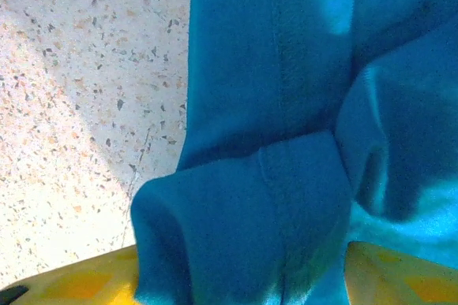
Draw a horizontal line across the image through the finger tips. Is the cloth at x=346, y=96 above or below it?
above
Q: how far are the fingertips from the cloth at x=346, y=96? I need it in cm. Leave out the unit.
5.6
